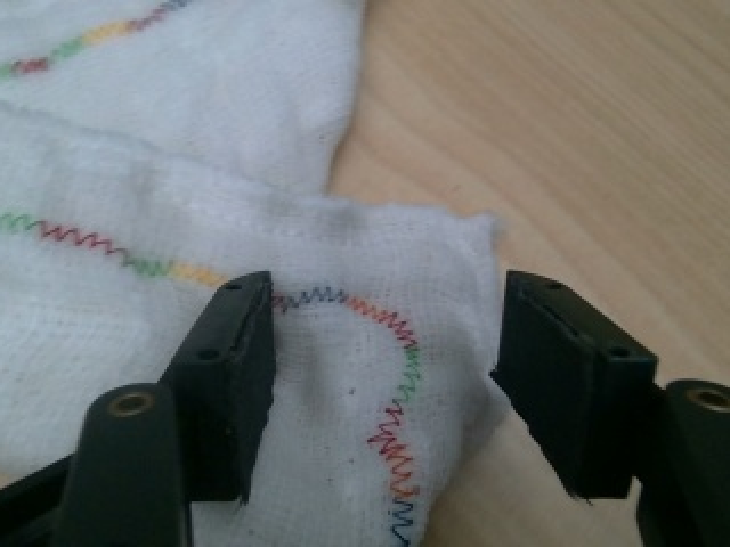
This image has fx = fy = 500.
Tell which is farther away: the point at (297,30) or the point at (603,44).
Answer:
point at (603,44)
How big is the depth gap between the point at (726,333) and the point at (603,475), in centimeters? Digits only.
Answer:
6.4
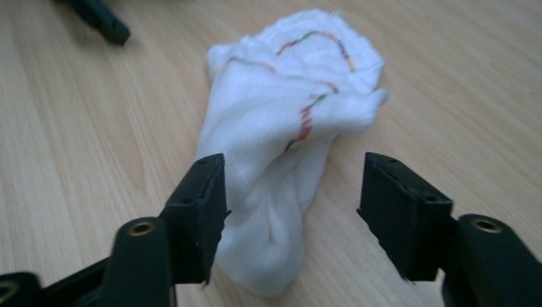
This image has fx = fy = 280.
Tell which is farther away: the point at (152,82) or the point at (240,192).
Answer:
point at (152,82)
